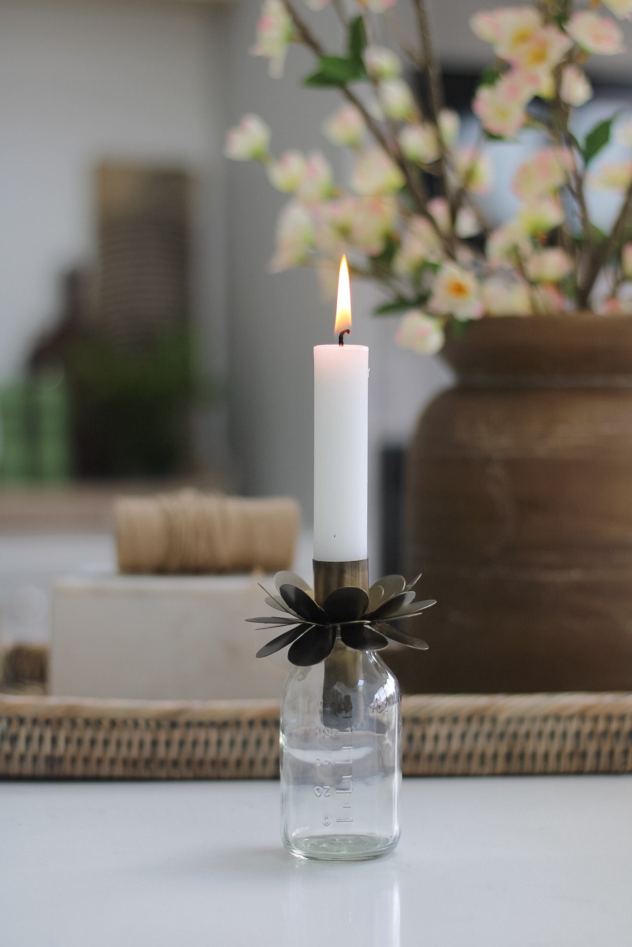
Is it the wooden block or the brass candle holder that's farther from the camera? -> The wooden block.
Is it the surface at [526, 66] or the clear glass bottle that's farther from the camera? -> Looks like the surface at [526, 66].
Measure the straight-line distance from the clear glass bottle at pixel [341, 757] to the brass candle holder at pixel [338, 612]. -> Roughly 5.9 centimetres in a straight line.
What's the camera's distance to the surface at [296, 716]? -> That's 58.8 centimetres.
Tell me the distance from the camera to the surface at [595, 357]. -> Around 78.2 centimetres.
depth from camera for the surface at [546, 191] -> I'd estimate 79.9 centimetres.
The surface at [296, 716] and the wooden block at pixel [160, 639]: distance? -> Approximately 20.0 centimetres.
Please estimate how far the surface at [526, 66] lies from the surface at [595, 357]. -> Somewhere around 15.3 centimetres.
